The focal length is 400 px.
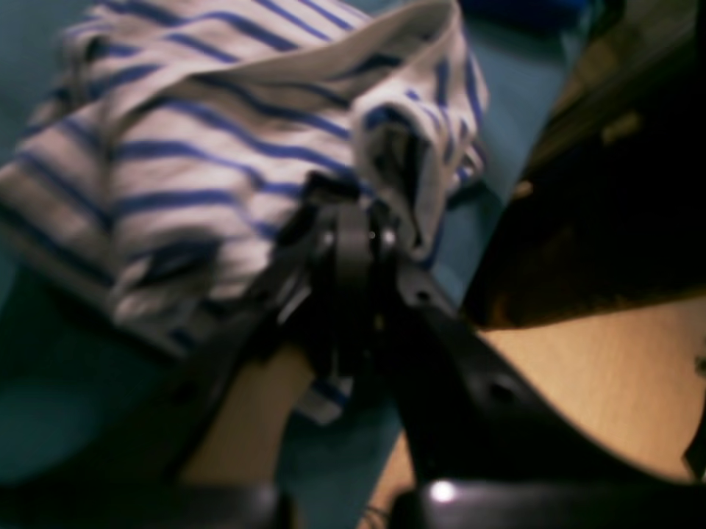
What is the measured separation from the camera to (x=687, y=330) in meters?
1.51

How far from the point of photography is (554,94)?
1.175 ft

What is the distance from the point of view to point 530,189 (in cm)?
82.2

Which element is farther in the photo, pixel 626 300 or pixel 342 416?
pixel 626 300

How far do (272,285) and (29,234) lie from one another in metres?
0.11

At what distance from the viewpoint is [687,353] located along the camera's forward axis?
58.14 inches

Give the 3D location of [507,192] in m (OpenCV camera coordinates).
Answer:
(0.119, -0.056, 0.307)

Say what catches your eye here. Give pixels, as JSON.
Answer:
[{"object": "T-shirt", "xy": [205, 148]}]

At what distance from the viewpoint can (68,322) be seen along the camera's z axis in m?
0.17

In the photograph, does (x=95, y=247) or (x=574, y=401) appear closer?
(x=95, y=247)

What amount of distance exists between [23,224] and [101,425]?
0.286 feet

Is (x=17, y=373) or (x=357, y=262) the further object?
(x=17, y=373)

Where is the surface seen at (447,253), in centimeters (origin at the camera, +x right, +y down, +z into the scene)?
(6.2, -0.7, 26.4)

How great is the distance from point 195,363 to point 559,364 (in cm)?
138.6

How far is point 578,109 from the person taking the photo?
670 mm

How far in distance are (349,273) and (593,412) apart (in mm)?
1453

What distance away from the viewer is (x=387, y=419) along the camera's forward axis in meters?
0.21

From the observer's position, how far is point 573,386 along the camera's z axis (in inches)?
48.98
